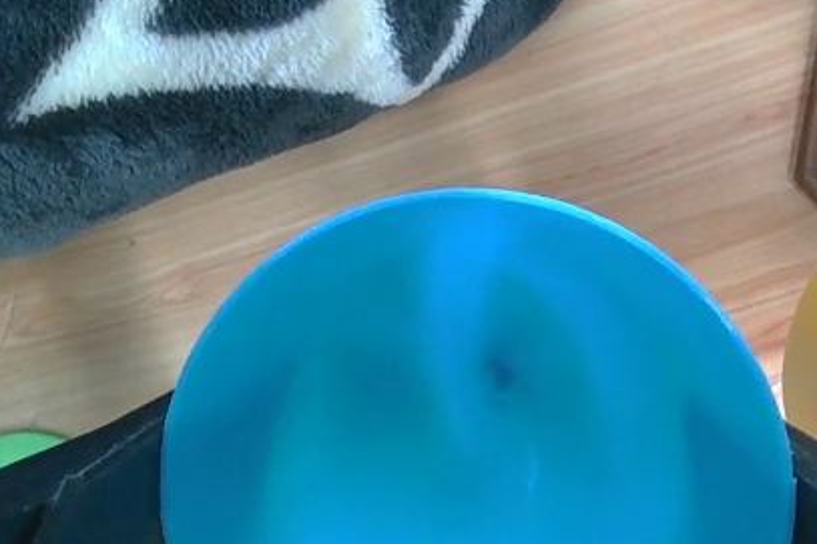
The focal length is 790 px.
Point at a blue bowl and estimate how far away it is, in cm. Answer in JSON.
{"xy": [478, 472], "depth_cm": 12.5}
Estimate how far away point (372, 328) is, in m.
0.117
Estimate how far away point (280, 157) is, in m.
0.270
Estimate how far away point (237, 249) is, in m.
0.272
